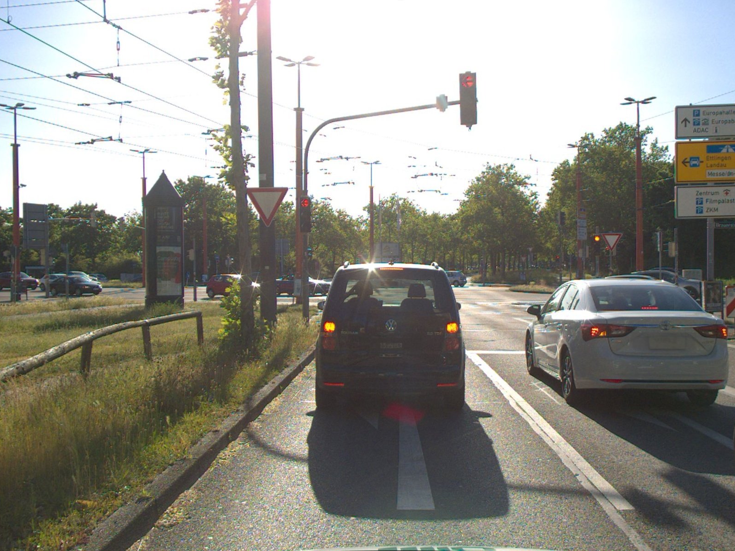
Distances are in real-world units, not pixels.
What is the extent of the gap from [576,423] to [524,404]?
1.17m

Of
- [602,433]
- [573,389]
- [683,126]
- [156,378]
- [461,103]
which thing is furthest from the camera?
[683,126]

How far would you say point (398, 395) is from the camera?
8603 millimetres

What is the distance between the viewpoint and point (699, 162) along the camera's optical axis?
22.0m

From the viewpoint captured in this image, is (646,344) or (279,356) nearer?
(646,344)

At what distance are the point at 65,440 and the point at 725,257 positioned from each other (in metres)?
72.5

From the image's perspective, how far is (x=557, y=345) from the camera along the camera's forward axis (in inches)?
383

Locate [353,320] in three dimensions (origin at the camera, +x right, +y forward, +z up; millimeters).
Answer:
(-147, 8069, -468)

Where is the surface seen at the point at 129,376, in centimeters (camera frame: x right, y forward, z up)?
(-260, 825, -105)

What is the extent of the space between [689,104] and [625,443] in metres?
18.1

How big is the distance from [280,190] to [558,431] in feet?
28.6

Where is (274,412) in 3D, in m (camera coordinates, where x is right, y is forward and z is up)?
(-1.03, 8.32, -1.45)

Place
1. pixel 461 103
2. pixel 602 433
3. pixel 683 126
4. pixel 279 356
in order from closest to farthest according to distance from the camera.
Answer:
1. pixel 602 433
2. pixel 279 356
3. pixel 461 103
4. pixel 683 126

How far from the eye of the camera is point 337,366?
26.0 feet

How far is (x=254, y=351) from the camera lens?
12045 millimetres

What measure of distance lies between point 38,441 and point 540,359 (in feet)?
25.6

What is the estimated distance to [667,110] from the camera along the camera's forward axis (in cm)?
2215

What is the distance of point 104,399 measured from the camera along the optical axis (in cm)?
706

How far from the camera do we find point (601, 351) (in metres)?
8.19

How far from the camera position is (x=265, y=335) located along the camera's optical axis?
12799 millimetres

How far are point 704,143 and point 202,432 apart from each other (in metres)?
20.0

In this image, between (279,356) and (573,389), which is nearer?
(573,389)

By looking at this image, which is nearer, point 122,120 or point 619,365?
point 619,365
